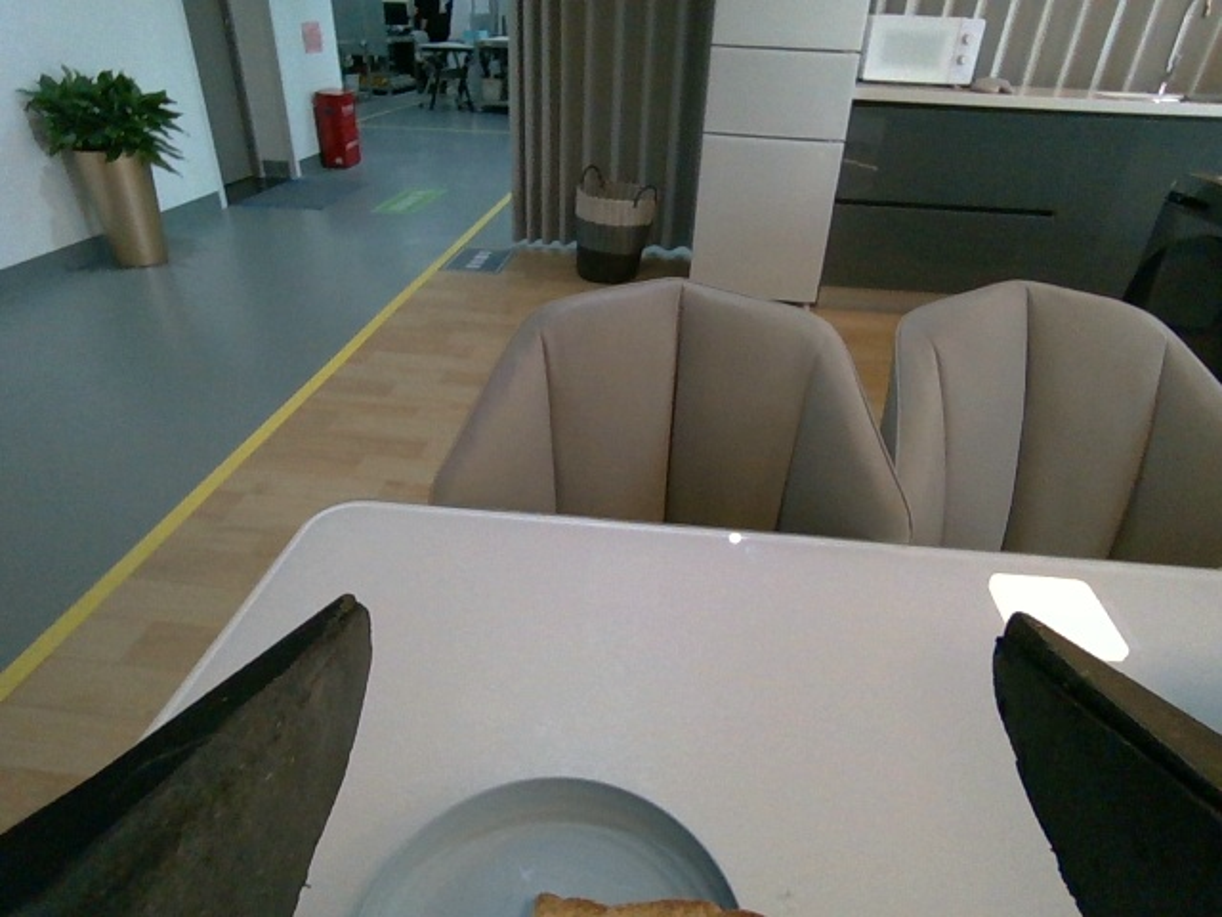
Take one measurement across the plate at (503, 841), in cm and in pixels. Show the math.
Actual span ≈ 17.1 cm
Edges: (391, 854), (696, 840)
Span in pixels = sqrt((696 - 391)^2 + (854 - 840)^2) = 305 px
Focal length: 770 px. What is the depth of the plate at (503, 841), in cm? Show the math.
Depth = focal length * actual span / span in pixels = 770 * 17.1 / 305 = 43.2 cm
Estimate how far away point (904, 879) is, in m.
0.432
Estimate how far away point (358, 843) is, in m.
0.441
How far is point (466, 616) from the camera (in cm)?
62.6
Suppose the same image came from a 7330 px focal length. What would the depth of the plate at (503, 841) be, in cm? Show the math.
Depth = focal length * actual span / span in pixels = 7330 * 17.1 / 305 = 411.0 cm
